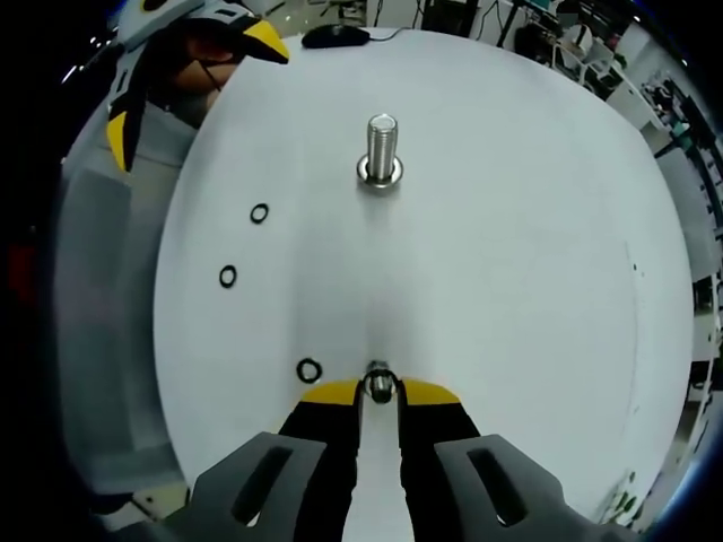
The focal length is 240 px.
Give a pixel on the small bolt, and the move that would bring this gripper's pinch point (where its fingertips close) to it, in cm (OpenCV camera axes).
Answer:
(381, 383), offset (0.2, -0.6, -0.9)

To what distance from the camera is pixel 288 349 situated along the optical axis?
0.160 metres

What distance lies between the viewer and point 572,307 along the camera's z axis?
166 mm

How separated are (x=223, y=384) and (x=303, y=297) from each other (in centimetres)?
10.2

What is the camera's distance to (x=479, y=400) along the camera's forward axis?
6.00 inches

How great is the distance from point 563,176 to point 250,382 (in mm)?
378

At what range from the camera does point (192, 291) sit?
0.553 feet

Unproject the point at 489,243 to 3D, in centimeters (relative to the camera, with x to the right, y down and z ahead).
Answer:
(9.7, -2.7, 17.7)

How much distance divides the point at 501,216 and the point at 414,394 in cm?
16.7

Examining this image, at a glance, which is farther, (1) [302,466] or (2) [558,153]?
(2) [558,153]

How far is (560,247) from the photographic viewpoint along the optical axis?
0.177 m

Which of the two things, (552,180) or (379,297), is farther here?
(552,180)

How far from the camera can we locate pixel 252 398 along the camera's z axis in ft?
0.499

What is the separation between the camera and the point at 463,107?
0.210 metres

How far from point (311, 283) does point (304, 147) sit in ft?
0.427

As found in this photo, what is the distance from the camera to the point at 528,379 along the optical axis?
15.4 centimetres

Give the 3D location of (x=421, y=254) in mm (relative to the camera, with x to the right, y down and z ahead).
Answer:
(38, -16, 174)

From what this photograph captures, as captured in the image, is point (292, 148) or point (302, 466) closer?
point (302, 466)
